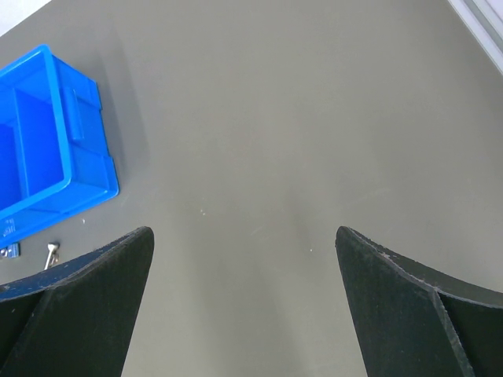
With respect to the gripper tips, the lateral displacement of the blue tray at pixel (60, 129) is 0.216 metres to the left.
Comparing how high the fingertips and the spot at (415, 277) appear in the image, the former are higher.
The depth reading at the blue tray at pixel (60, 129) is 0.351 metres.
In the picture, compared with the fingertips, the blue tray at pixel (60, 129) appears higher.
